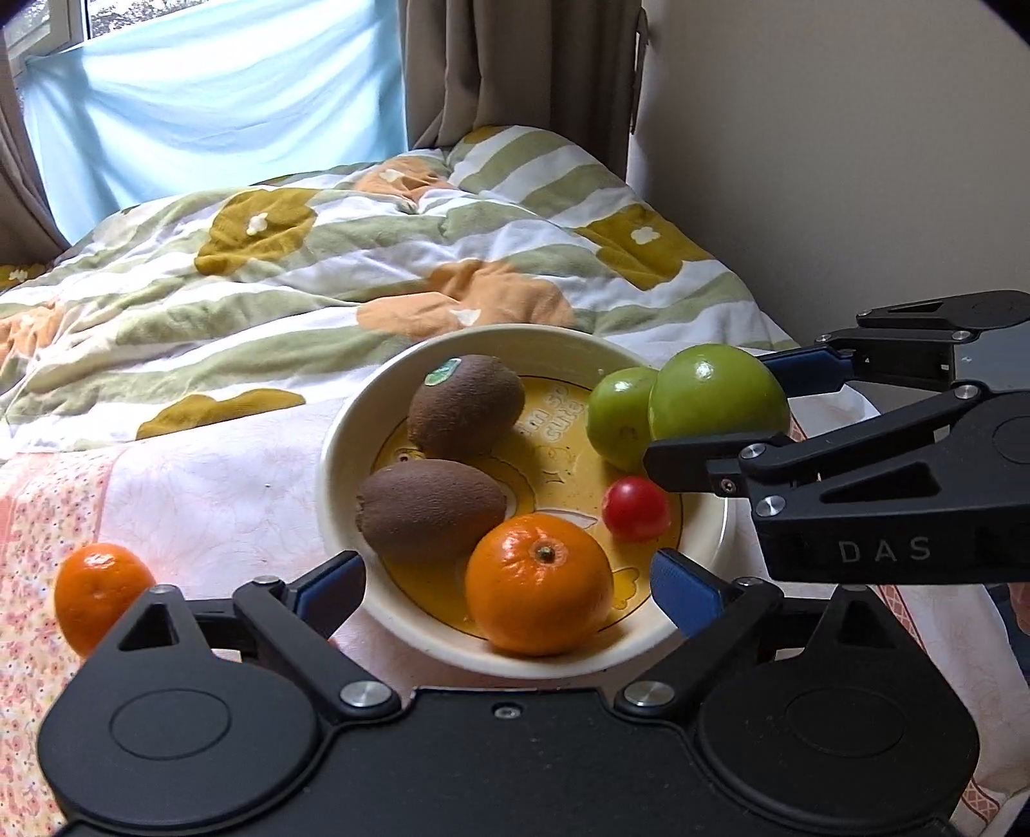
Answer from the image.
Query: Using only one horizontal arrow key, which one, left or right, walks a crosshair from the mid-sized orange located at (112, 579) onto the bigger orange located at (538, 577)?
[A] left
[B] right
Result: [B] right
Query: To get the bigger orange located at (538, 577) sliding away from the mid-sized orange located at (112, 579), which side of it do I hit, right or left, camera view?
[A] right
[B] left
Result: [B] left
